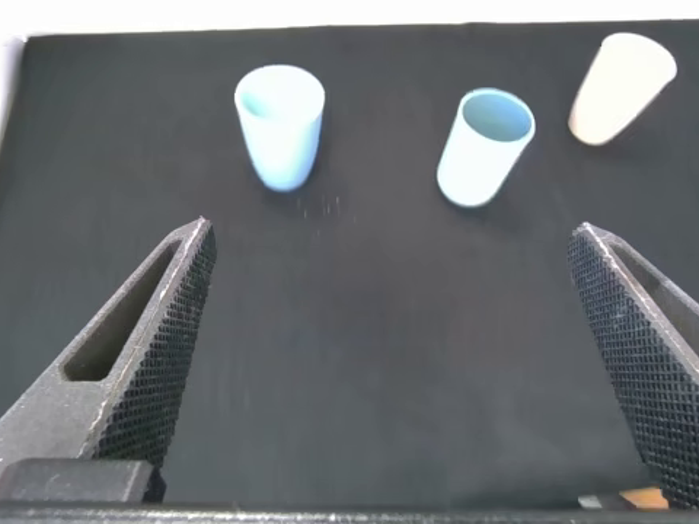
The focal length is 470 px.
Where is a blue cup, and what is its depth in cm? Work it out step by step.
Pixel: (280, 92)
Opposite edges: (279, 66), (279, 189)
Size in the image = 189 − 66 = 123 px
Real size ≈ 11.6 cm
Depth = focal length × real size / size in the image = 470 × 11.6 / 123 = 44.3 cm
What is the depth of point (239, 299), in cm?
42.2
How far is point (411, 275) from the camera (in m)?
0.45
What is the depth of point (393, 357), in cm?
40.2
